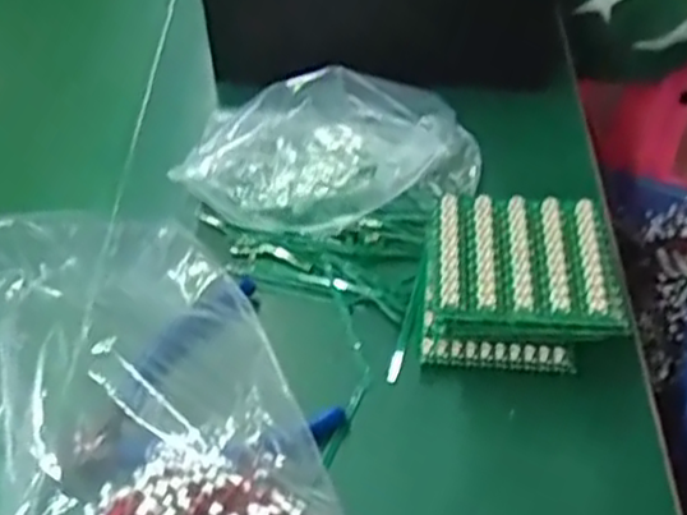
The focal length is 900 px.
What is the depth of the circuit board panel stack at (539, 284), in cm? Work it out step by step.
Edges: (422, 311), (629, 311)
Real size: about 10.8 cm
Size in the image = 629 - 422 = 207 px
Distance = focal length * real size / size in the image = 900 * 10.8 / 207 = 47.0 cm
